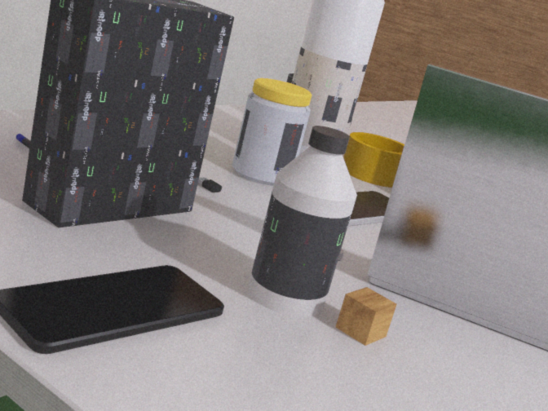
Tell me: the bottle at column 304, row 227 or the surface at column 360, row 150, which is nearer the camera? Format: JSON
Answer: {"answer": "bottle at column 304, row 227"}
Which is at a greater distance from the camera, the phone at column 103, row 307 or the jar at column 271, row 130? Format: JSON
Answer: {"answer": "jar"}
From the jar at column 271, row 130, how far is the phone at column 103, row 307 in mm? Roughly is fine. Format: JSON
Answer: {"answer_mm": 398}
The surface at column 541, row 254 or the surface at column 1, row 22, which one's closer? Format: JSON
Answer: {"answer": "surface at column 541, row 254"}
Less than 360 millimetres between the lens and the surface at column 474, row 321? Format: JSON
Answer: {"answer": false}
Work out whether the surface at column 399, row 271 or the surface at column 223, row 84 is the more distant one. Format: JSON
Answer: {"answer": "surface at column 223, row 84"}
